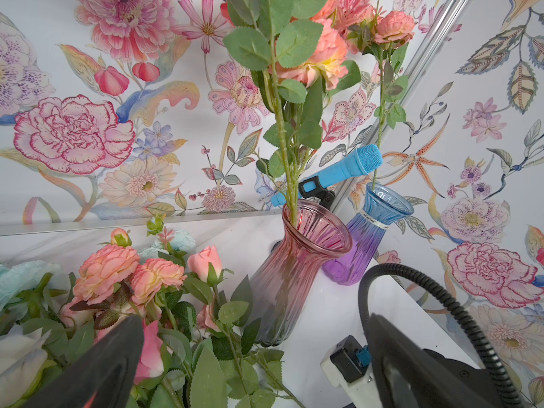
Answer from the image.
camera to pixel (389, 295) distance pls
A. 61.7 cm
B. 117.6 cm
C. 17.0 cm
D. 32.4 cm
A. 61.7 cm
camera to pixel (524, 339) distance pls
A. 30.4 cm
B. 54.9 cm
B. 54.9 cm
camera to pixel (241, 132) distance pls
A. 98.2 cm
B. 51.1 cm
B. 51.1 cm
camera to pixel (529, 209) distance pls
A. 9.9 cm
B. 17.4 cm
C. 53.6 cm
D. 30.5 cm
C. 53.6 cm
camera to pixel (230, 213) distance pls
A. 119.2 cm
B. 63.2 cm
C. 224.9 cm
B. 63.2 cm
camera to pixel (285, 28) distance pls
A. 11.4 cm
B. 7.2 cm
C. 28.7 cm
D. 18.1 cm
D. 18.1 cm
